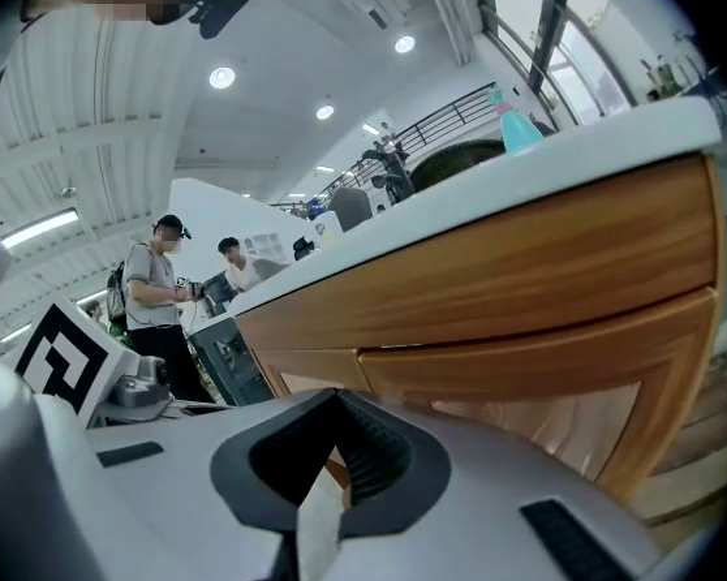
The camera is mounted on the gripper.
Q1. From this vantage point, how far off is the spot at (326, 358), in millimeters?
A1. Somewhere near 209 mm.

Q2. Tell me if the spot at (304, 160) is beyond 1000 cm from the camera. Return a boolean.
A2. False

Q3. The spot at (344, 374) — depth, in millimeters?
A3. Looks like 200 mm.

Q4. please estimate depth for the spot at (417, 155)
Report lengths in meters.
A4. Roughly 4.890 m.

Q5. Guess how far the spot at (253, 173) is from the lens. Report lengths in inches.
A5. 234.6 in.

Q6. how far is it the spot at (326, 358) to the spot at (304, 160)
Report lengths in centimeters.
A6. About 845.4 cm.

